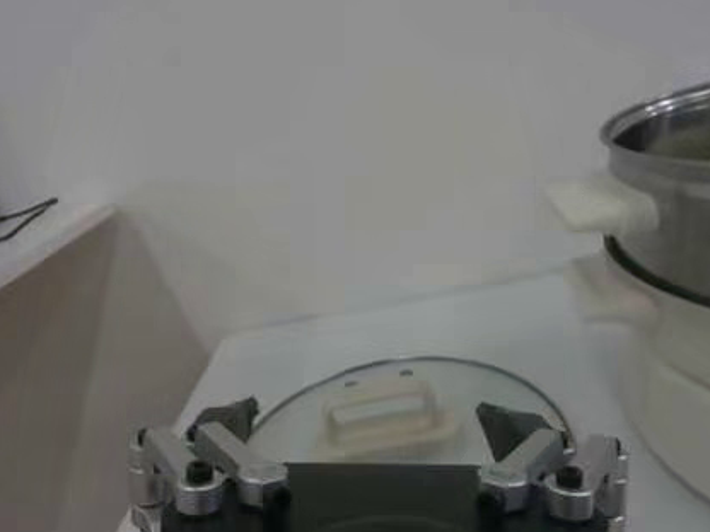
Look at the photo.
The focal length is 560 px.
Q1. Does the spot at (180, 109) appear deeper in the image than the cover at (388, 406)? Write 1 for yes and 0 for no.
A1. 1

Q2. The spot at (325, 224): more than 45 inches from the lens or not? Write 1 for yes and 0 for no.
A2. 0

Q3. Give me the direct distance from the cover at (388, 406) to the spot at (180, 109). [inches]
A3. 16.3 inches

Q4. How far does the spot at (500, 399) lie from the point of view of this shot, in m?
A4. 0.476 meters

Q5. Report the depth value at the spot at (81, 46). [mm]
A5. 607 millimeters

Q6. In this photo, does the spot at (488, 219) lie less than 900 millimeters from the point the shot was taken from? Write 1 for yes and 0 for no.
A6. 1

